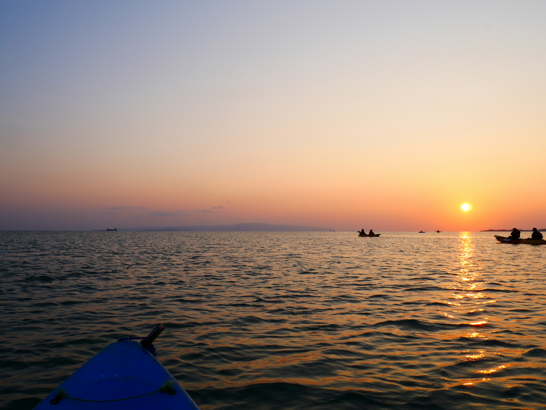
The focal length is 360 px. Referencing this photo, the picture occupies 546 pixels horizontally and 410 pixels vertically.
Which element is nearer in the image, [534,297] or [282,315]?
[282,315]

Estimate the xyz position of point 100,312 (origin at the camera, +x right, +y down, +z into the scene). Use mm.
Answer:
(-5431, 3416, 11550)

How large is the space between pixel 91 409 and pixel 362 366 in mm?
4801

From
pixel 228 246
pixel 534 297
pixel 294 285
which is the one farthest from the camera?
pixel 228 246

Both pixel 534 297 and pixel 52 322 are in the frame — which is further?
pixel 534 297

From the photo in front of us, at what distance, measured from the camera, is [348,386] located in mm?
6120

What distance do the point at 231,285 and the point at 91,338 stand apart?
8.54 meters

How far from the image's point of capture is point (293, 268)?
24419 millimetres

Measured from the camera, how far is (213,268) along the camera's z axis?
24.4 metres

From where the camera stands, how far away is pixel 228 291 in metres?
15.5

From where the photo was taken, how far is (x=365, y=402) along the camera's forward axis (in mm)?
5572

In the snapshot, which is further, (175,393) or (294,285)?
(294,285)

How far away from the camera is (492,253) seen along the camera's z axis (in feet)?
127

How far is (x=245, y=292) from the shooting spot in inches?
601

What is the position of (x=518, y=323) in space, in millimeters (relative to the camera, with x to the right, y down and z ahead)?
(6858, 3324, 9792)

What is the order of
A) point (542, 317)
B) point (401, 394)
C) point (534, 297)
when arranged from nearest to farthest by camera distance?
point (401, 394)
point (542, 317)
point (534, 297)

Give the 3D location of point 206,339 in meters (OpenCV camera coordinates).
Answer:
(-1.61, 3.28, 8.75)

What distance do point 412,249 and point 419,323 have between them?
4245 centimetres

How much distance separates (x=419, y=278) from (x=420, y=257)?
16032 mm

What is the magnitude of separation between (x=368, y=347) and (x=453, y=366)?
5.96 feet

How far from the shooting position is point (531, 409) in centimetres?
520

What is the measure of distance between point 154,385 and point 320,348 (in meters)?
4.33

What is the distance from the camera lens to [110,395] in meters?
4.52
